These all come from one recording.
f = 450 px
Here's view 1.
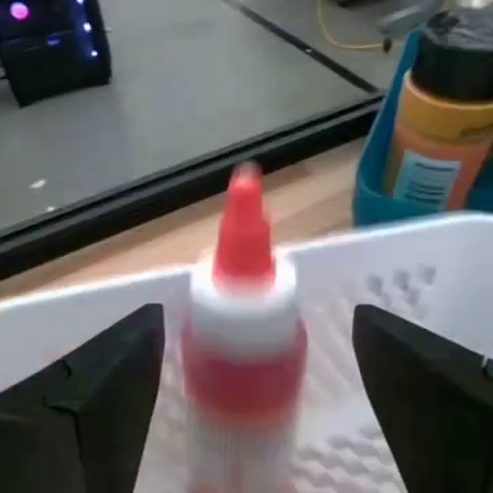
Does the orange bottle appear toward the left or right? Right.
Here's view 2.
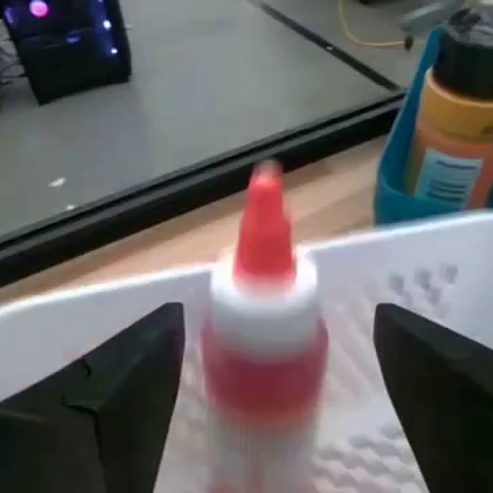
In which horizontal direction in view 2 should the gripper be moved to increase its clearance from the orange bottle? Left.
